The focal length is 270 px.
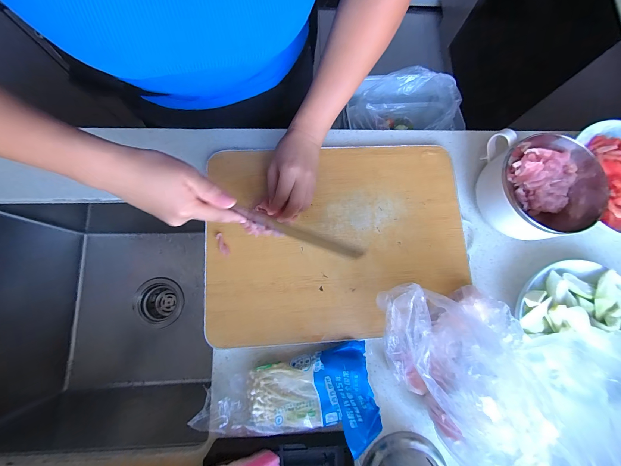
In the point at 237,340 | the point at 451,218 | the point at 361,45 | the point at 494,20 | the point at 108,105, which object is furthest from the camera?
the point at 494,20

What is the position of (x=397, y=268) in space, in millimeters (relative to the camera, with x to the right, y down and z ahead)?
(132, 54, 401)

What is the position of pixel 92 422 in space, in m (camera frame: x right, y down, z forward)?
(-0.480, 0.418, 0.584)

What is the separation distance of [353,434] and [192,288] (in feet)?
1.466

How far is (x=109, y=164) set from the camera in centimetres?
24.0

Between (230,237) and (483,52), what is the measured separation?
1.391 metres

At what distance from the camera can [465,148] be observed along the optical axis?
458 millimetres

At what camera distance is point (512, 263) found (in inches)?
16.86

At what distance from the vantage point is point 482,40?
1.152m

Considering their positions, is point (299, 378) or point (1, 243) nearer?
point (299, 378)

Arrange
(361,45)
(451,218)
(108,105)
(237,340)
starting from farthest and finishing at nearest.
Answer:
(108,105) → (451,218) → (237,340) → (361,45)

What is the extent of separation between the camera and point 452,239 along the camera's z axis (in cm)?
40.7

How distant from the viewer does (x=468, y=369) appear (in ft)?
0.834

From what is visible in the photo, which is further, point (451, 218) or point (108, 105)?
point (108, 105)

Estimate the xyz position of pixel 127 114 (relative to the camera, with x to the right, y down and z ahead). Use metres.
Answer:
(-0.345, -0.224, 0.499)

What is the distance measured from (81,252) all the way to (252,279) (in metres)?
0.471

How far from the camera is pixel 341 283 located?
390mm

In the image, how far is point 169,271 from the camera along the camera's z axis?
61.1 centimetres

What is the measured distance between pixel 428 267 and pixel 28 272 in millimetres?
706

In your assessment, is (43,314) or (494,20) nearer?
(43,314)

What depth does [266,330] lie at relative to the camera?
376mm

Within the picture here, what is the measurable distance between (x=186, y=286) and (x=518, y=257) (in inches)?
25.51

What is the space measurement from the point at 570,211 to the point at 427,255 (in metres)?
0.236
